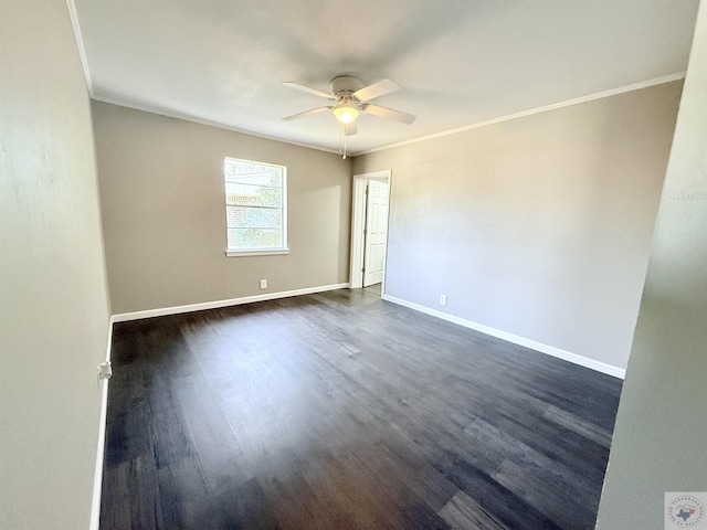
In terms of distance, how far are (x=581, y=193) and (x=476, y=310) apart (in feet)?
5.27

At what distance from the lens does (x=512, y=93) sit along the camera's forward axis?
246 centimetres

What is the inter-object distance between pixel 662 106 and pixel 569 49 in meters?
1.04

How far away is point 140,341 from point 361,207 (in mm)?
3788

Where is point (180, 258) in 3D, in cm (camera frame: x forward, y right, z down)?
(360, -221, -8)

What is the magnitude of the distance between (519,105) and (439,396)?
9.09 ft

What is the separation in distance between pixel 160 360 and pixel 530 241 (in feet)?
12.3

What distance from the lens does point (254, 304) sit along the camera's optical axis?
422cm

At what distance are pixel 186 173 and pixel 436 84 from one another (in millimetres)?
3022

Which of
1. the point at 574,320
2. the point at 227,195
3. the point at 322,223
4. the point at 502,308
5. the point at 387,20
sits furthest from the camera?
the point at 322,223

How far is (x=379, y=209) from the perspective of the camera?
18.1 feet

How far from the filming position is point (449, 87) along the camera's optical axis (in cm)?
238

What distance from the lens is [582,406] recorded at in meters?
2.07

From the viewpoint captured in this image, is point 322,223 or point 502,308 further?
point 322,223

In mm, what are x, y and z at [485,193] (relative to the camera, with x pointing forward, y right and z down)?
(3268, 1531, -826)

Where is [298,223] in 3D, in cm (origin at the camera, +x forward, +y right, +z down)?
(462, -90, -68)

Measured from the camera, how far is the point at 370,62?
2031mm

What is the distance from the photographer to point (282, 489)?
136 cm

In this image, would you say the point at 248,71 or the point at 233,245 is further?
the point at 233,245

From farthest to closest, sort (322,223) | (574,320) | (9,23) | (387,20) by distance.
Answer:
(322,223) → (574,320) → (387,20) → (9,23)

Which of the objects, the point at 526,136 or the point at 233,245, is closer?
the point at 526,136

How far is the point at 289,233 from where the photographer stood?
14.9ft

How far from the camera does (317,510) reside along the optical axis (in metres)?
1.27
